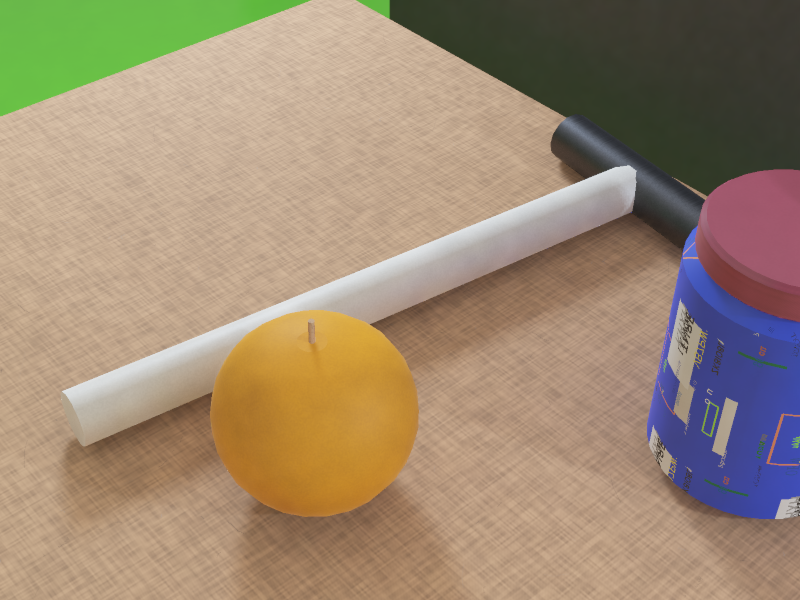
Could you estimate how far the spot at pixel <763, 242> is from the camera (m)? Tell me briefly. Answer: The range from the camera to the spot at pixel <763, 242> is 0.430 metres.
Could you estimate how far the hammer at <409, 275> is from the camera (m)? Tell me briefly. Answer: The range from the camera to the hammer at <409, 275> is 0.564 metres.
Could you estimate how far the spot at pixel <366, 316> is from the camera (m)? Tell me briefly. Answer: The range from the camera to the spot at pixel <366, 316> is 0.556 metres.
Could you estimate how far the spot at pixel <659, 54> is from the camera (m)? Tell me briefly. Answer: The range from the camera to the spot at pixel <659, 54> is 0.714 metres.
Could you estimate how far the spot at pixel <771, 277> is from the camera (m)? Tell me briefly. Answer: The range from the camera to the spot at pixel <771, 277> is 0.415 metres.
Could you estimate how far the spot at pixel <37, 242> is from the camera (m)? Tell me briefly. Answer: The range from the camera to the spot at pixel <37, 242> is 0.617 metres.
